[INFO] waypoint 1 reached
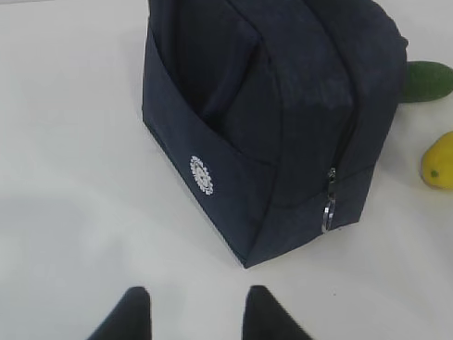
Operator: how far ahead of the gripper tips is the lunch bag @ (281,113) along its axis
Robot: 17.5cm
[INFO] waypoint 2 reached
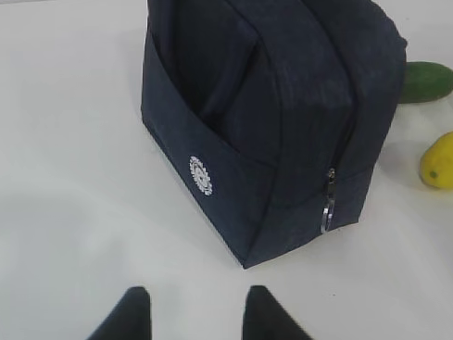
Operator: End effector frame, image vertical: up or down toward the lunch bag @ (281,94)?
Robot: up
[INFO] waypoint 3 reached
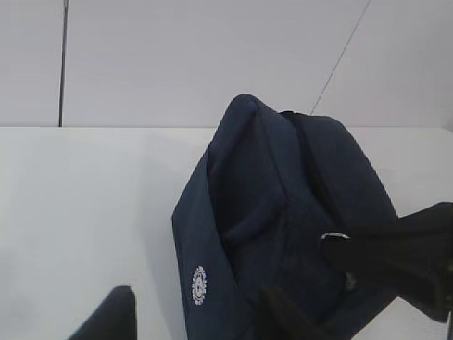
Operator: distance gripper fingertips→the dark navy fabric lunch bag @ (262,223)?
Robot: 21.2cm
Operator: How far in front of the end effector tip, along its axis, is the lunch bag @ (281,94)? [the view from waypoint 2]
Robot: 17.2cm
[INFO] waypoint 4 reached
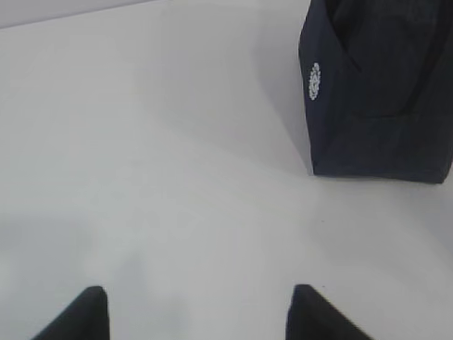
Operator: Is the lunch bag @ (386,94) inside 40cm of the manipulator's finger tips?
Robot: yes
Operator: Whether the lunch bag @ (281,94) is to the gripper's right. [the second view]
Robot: yes
